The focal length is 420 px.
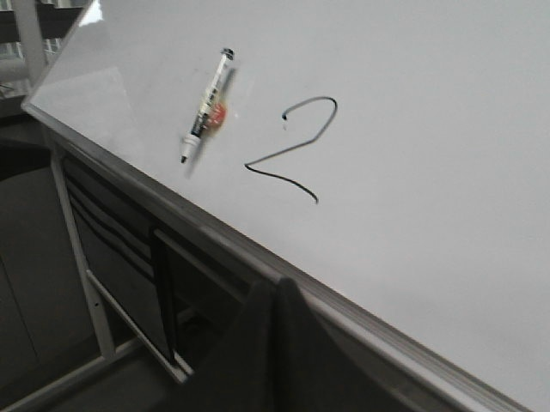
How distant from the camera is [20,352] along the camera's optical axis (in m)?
1.16

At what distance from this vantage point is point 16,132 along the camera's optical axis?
93.7cm

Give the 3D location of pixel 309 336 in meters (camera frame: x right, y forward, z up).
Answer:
(0.006, 0.084, -0.028)

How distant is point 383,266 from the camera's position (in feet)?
0.96

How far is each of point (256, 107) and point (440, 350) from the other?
0.934 ft

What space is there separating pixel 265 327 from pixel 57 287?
4.048 feet

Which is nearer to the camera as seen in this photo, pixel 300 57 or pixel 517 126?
pixel 517 126

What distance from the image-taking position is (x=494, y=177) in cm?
27.2

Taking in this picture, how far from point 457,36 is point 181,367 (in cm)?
69.3

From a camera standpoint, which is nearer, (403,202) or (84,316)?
(403,202)

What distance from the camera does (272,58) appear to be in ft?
1.47

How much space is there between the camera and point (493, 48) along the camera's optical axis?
11.91 inches

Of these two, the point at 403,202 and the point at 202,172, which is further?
the point at 202,172

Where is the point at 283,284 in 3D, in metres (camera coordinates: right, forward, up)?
(0.001, 0.111, -0.023)

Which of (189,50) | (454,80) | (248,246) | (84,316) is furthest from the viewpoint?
(84,316)

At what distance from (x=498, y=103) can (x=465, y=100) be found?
22 millimetres

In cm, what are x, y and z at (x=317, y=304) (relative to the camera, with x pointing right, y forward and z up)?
(2.8, 30.0, -7.7)

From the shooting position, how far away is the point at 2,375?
1.15m

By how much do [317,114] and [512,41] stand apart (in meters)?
0.16

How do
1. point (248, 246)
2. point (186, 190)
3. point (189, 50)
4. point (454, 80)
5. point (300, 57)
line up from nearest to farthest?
point (454, 80)
point (248, 246)
point (300, 57)
point (186, 190)
point (189, 50)

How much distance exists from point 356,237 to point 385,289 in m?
0.04

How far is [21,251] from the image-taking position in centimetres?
105.4

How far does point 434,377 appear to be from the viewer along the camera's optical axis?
0.24m
